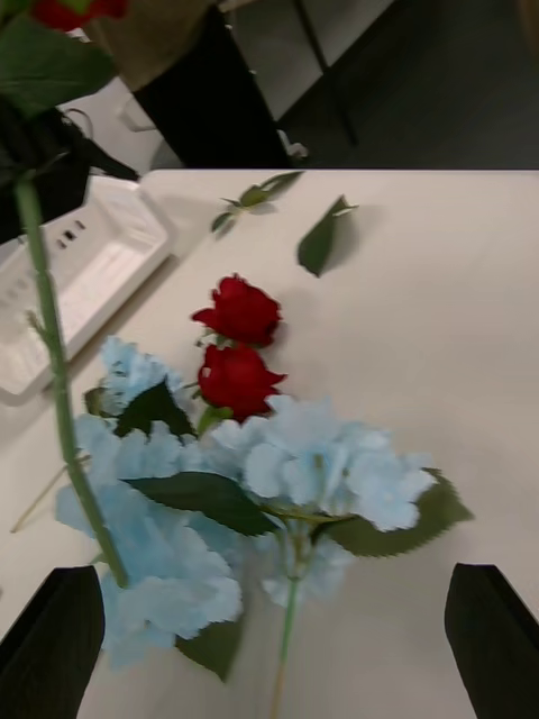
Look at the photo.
Prompt: What is the distance between the camera and the point at x=243, y=561? (in centimeters) Return JSON.
Response: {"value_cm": 34.1}

Prompt: Hey, which is nearer the camera, the point at x=96, y=675 or the point at x=442, y=470? Return JSON.
Response: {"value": "point at x=442, y=470"}

Prompt: I'm trying to tell which is farther from the camera, the point at x=267, y=49 or the point at x=382, y=548. Return JSON.
Response: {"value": "point at x=267, y=49"}

Prompt: From where this photo was taken, how far away is the point at x=203, y=545? (in centimeters) Return JSON.
Response: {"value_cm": 27.8}

